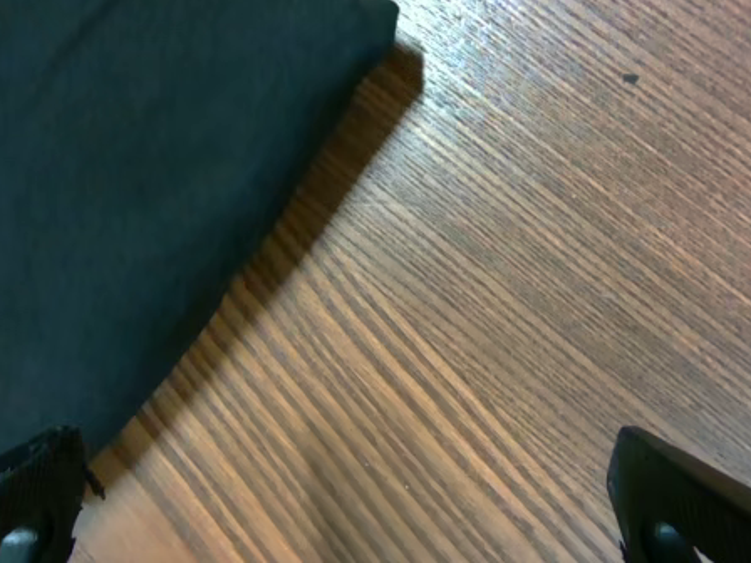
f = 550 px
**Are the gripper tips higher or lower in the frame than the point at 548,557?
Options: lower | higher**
higher

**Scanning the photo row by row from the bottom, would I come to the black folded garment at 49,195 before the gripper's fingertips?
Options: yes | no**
no

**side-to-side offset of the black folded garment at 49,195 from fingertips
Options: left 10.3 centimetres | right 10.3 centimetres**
left 10.3 centimetres

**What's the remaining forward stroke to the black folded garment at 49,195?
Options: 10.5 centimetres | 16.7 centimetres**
10.5 centimetres

